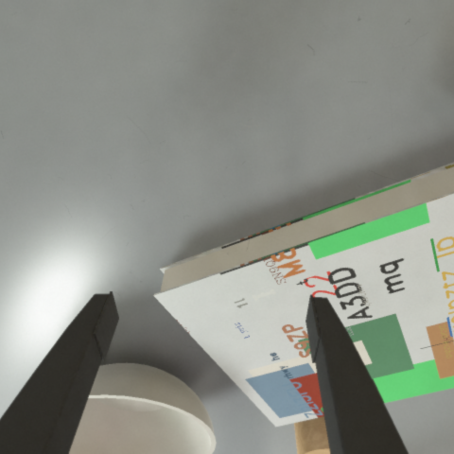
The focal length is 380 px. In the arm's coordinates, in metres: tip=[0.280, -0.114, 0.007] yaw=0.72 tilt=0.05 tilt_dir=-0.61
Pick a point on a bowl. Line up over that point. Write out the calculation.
Bowl: pixel (142, 418)
Where the gripper would land: (218, 230)
Gap right in the picture ≈ -0.057 m
Gap up in the picture ≈ -0.172 m
Picture right, in the arm's axes = (cos(yaw), sin(yaw)) = (cos(0.72), sin(0.72)) = (0.752, 0.659)
Picture up, in the arm's axes = (-sin(yaw), cos(yaw)) = (-0.659, 0.752)
Move = gap right · picture right + gap up · picture up = -0.057 · (0.752, 0.659) + (-0.172) · (-0.659, 0.752) = (0.070, -0.167) m
Target = tip + move = (0.280, -0.114) + (0.070, -0.167) = (0.350, -0.281) m
Distance to move = √(0.070² + (-0.167)²) = 0.181 m
Lined up already (within 0.02 m)? 0.181 ≥ 0.02, so no
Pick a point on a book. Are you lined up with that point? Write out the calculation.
Book: pixel (393, 282)
Where the gripper would land: (218, 230)
Gap right in the picture ≈ 0.081 m
Gap up in the picture ≈ -0.014 m
Picture right, in the arm's axes = (cos(yaw), sin(yaw)) = (cos(0.72), sin(0.72)) = (0.752, 0.659)
Picture up, in the arm's axes = (-sin(yaw), cos(yaw)) = (-0.659, 0.752)
Move = gap right · picture right + gap up · picture up = 0.081 · (0.752, 0.659) + (-0.014) · (-0.659, 0.752) = (0.070, 0.043) m
Target = tip + move = (0.280, -0.114) + (0.070, 0.043) = (0.350, -0.071) m
Distance to move = √(0.070² + 0.043²) = 0.082 m
Lined up (within 0.02 m)? 0.082 ≥ 0.02, so no
